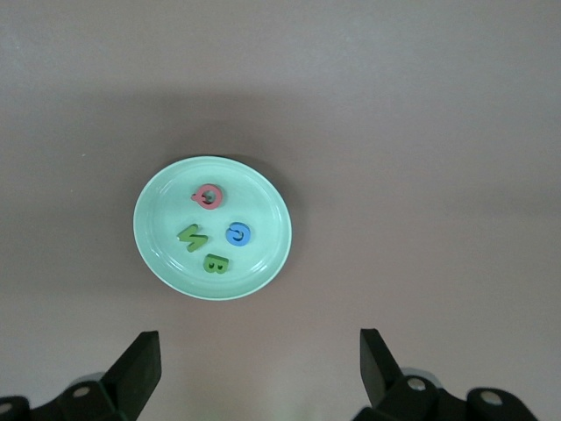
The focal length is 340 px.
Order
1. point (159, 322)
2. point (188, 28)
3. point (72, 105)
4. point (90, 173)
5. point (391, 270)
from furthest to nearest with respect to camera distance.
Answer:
point (159, 322) → point (391, 270) → point (90, 173) → point (72, 105) → point (188, 28)

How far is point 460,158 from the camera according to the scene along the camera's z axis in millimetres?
417

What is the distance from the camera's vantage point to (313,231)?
453 millimetres

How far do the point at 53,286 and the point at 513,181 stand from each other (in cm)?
64.4

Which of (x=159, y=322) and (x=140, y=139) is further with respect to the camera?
(x=159, y=322)

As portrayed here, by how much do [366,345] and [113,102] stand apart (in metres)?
0.392

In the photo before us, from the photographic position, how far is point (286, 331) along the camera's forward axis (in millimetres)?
513

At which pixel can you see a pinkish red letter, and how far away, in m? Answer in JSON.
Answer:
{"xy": [208, 196], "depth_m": 0.432}

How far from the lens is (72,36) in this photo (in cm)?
36.9

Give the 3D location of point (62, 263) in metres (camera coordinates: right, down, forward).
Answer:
(-0.308, 0.072, 0.471)

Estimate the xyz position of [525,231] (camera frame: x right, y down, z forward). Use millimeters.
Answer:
(327, 26, 452)

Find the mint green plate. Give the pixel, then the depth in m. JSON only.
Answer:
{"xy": [158, 249], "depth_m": 0.449}

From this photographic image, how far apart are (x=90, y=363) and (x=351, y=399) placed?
428 millimetres

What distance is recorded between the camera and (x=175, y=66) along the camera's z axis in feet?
1.247

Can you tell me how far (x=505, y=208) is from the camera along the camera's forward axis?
0.441m

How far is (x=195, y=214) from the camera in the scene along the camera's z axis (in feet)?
1.450

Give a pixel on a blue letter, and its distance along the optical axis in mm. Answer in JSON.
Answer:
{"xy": [237, 234], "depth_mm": 445}

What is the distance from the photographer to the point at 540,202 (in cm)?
43.7

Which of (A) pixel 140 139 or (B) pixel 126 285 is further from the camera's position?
(B) pixel 126 285

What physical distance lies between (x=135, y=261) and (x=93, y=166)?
139 mm
